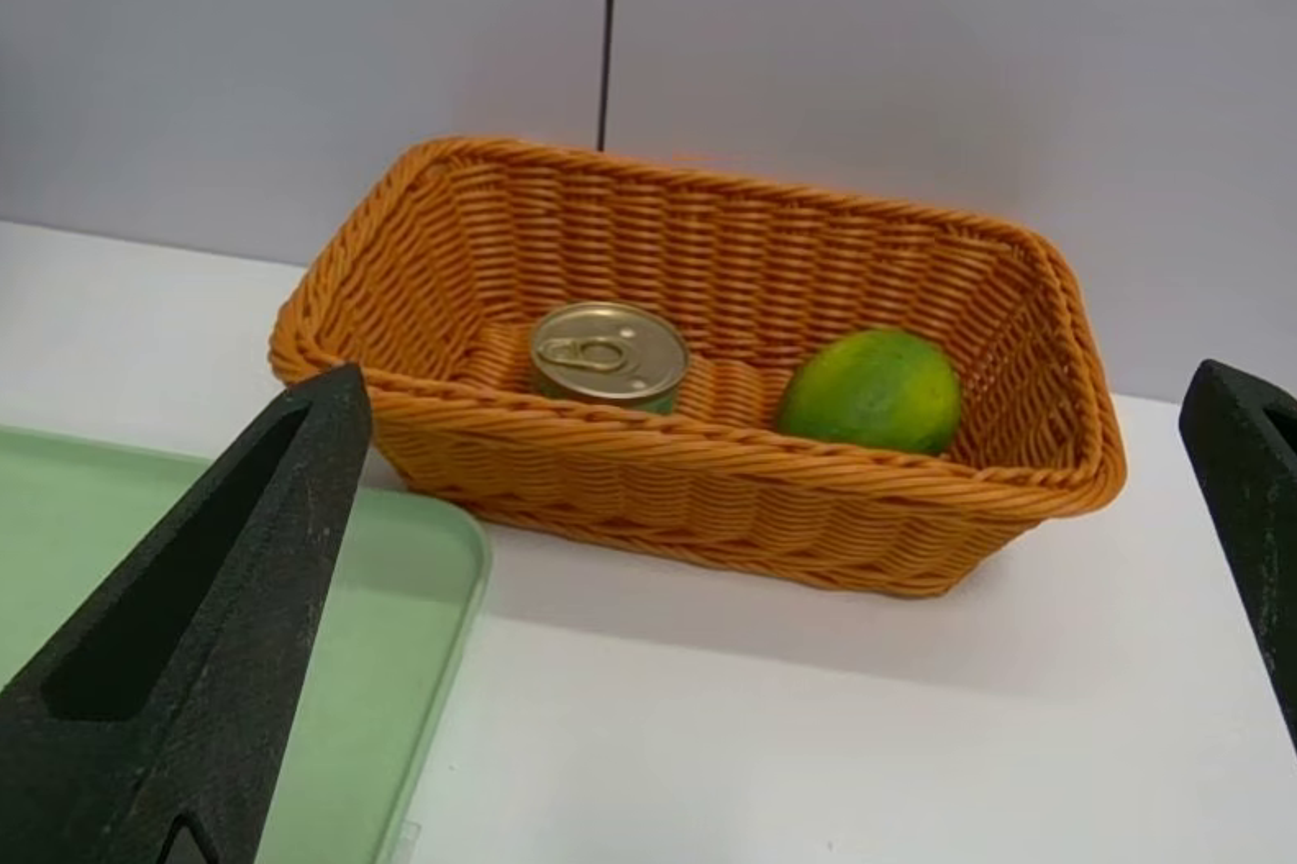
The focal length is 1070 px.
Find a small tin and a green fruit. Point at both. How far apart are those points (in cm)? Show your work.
Small tin: at (609, 353), depth ≈ 44.6 cm
Green fruit: at (873, 392), depth ≈ 40.8 cm
Offset in the image plane ≈ 10.5 cm
Depth offset = 44.6 - 40.8 = 3.8 cm
Total distance = √(offset in the image plane² + depth offset²) = √(10.5² + 3.8²) = 11.2 cm
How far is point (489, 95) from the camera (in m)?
0.48
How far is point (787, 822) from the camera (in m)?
0.35
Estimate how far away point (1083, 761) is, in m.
0.38
